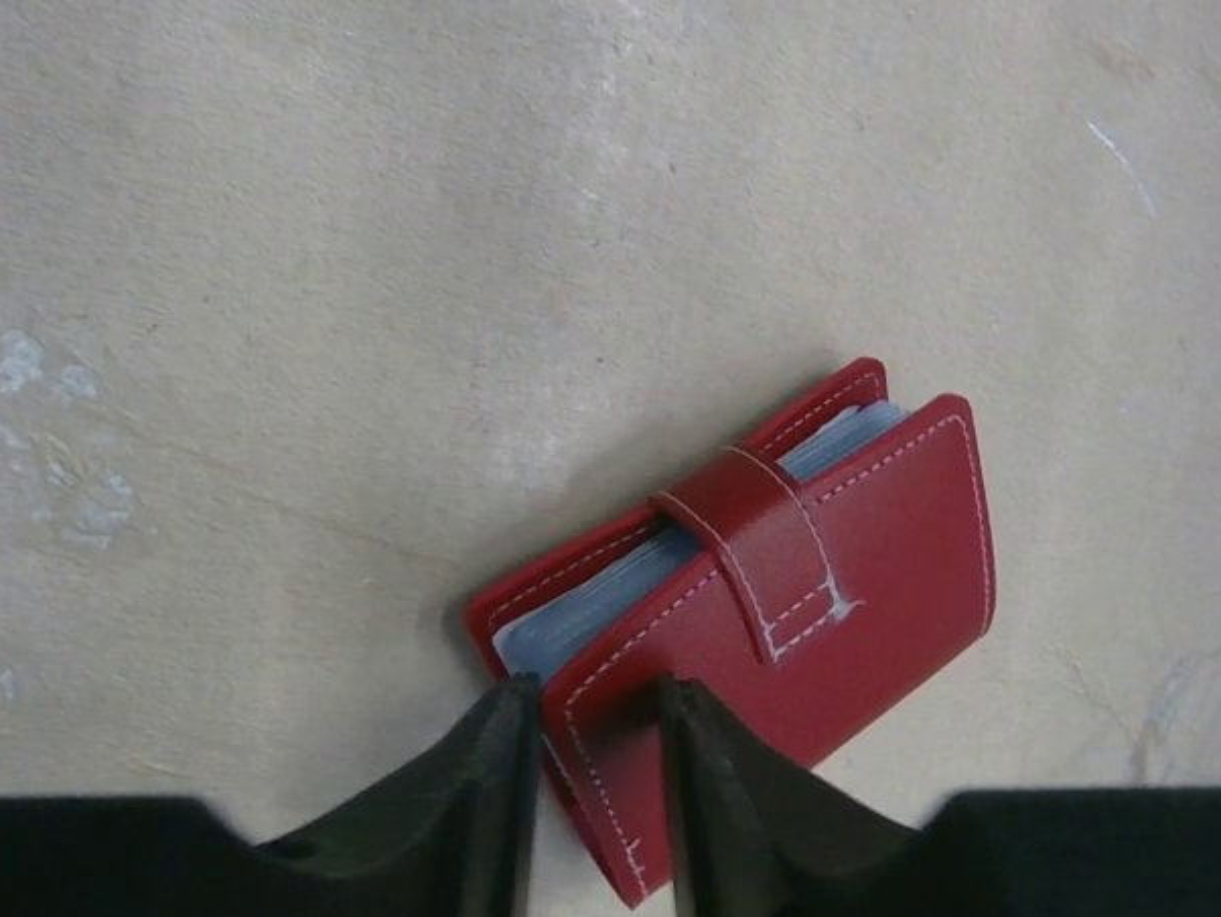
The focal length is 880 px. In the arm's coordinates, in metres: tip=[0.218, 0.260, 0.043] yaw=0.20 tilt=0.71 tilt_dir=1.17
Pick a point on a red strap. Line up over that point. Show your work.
Red strap: at (753, 528)
Where the gripper would land: (592, 709)
Gap right in the picture ≈ 0.031 m
Gap up in the picture ≈ 0.028 m
Picture right, in the arm's axes = (cos(yaw), sin(yaw)) = (cos(0.20), sin(0.20)) = (0.980, 0.199)
Picture up, in the arm's axes = (-sin(yaw), cos(yaw)) = (-0.199, 0.980)
Move = gap right × picture right + gap up × picture up = 0.031 × (0.980, 0.199) + 0.028 × (-0.199, 0.980) = (0.025, 0.034) m
Target = tip + move = (0.218, 0.260) + (0.025, 0.034) = (0.243, 0.294) m
Distance to move = √(0.025² + 0.034²) = 0.042 m
Already lined up (within 0.02 m)? 0.042 ≥ 0.02, so no
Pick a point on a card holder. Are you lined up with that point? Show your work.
Card holder: at (832, 589)
Where the gripper would land: (592, 709)
Gap right in the picture ≈ 0.051 m
Gap up in the picture ≈ 0.014 m
Picture right, in the arm's axes = (cos(yaw), sin(yaw)) = (cos(0.20), sin(0.20)) = (0.980, 0.199)
Picture up, in the arm's axes = (-sin(yaw), cos(yaw)) = (-0.199, 0.980)
Move = gap right × picture right + gap up × picture up = 0.051 × (0.980, 0.199) + 0.014 × (-0.199, 0.980) = (0.047, 0.024) m
Target = tip + move = (0.218, 0.260) + (0.047, 0.024) = (0.265, 0.284) m
Distance to move = √(0.047² + 0.024²) = 0.053 m
Lined up (within 0.02 m)? 0.053 ≥ 0.02, so no
